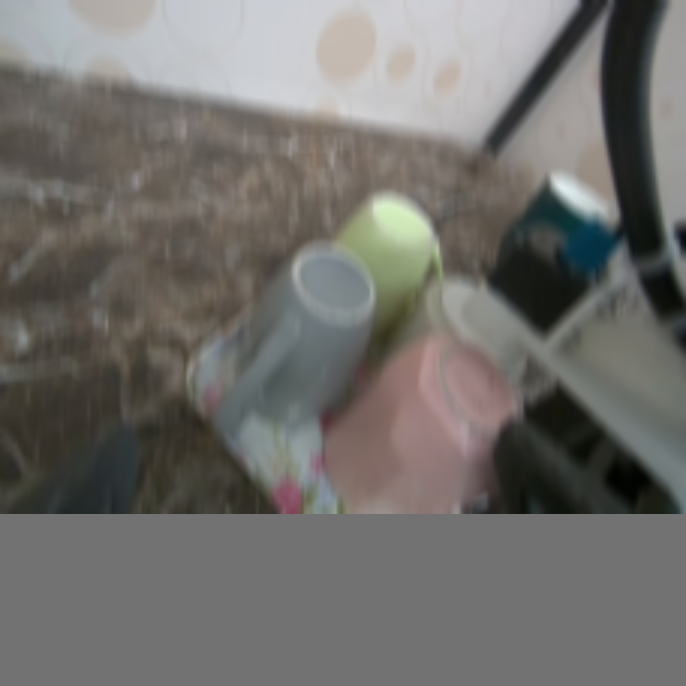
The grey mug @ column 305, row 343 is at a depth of 0.20 m.
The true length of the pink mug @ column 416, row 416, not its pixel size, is 0.12 m.
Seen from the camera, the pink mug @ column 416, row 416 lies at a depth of 0.18 m.
